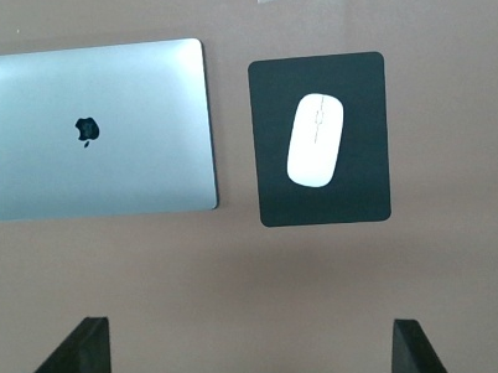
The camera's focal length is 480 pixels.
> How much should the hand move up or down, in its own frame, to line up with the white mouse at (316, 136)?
4 cm up
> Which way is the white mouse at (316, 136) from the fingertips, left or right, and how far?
5 cm to the right
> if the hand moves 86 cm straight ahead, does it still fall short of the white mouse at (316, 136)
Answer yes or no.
no
